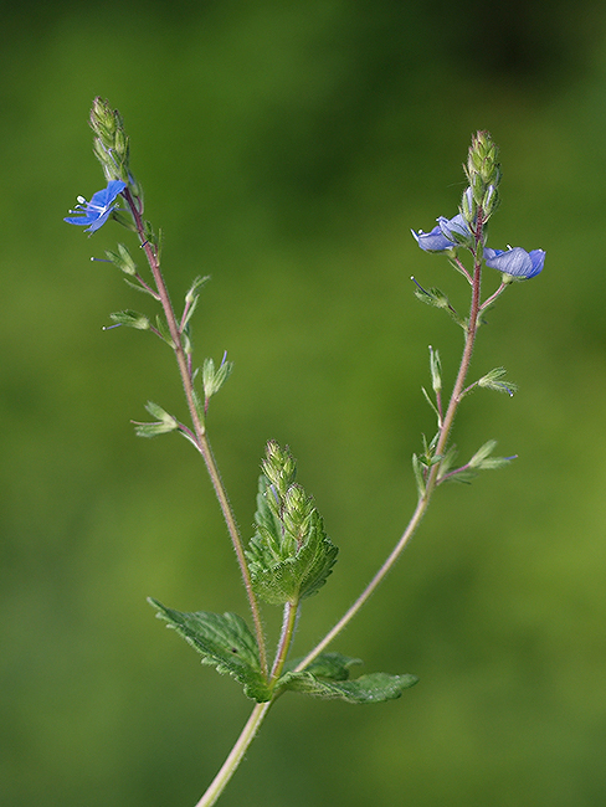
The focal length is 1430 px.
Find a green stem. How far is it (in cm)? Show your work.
Position in the image: (199, 426)
Edges: (128, 191), (266, 672)
Span in pixels = √((266 − 128)² + (672 − 191)²) = 500 px
Real span ≈ 8.1 cm
Distance = focal length × real span ÷ span in pixels = 1430 × 8.1 ÷ 500 = 23.2 cm
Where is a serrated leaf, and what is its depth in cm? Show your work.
Position in the image: (340, 684)
Edges: (282, 676), (412, 685)
Span in pixels = √((412 − 282)² + (685 − 676)²) = 130 px
Real span ≈ 2.2 cm
Distance = focal length × real span ÷ span in pixels = 1430 × 2.2 ÷ 130 = 24.2 cm
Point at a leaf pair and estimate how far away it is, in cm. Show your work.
Position in the image: (246, 668)
Edges: (149, 601), (397, 695)
Span in pixels = √((397 − 149)² + (695 − 601)²) = 265 px
Real span ≈ 4.5 cm
Distance = focal length × real span ÷ span in pixels = 1430 × 4.5 ÷ 265 = 24.3 cm
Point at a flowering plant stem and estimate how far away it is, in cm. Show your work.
Position in the image: (385, 568)
Edges: (206, 806), (479, 210)
Span in pixels = √((479 − 206)² + (806 − 210)²) = 656 px
Real span ≈ 10.6 cm
Distance = focal length × real span ÷ span in pixels = 1430 × 10.6 ÷ 656 = 23.1 cm
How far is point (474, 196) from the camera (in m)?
0.22
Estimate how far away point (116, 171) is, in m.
0.23
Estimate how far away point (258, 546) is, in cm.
23.9
